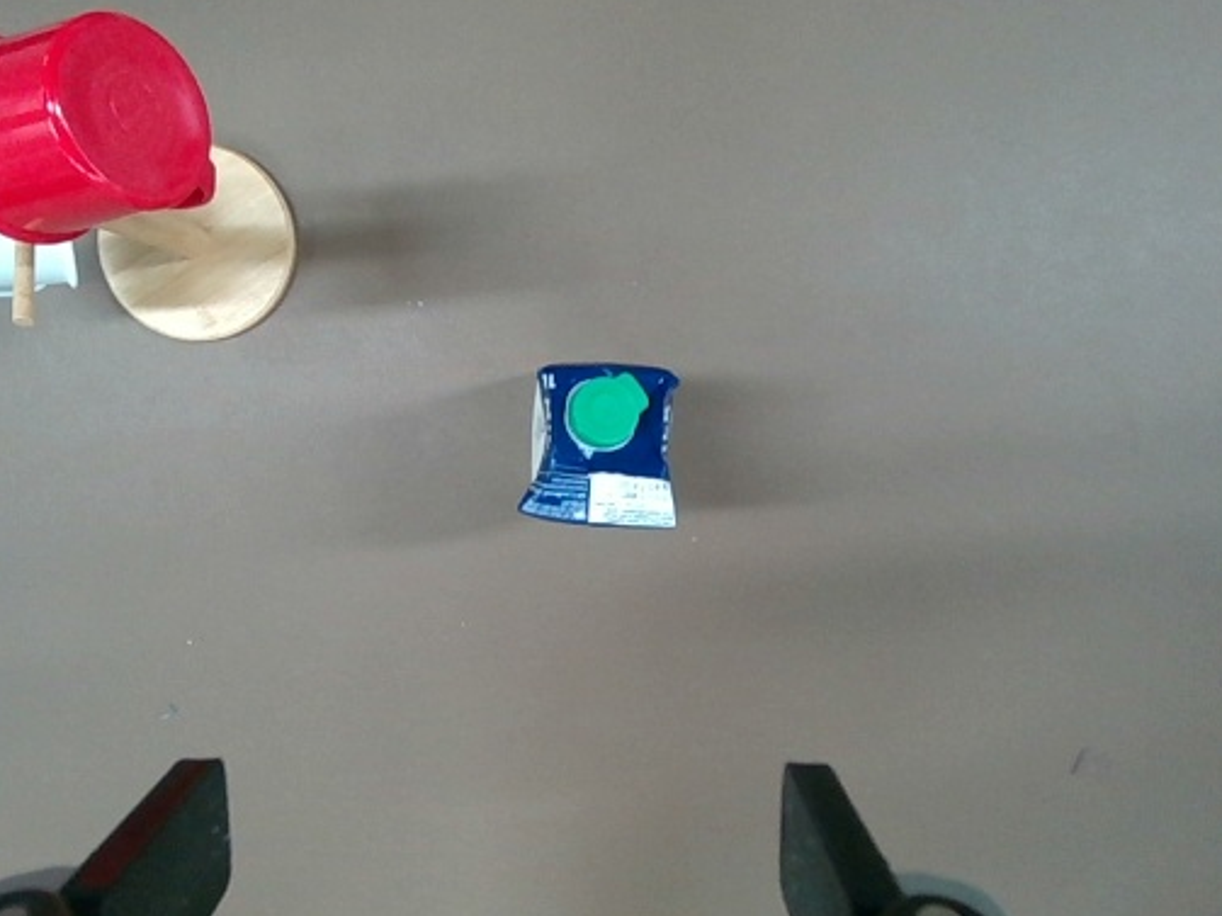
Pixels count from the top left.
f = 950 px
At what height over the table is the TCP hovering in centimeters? 45.7 centimeters
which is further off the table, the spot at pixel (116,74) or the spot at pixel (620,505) the spot at pixel (116,74)
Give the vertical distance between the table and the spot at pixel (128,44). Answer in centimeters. 28.3 centimeters
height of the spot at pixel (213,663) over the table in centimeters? 0.0 centimeters
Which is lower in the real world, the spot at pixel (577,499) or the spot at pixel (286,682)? the spot at pixel (286,682)
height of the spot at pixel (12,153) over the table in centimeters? 29.2 centimeters
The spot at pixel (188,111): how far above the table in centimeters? 26.3 centimeters
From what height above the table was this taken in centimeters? 61.6 centimeters
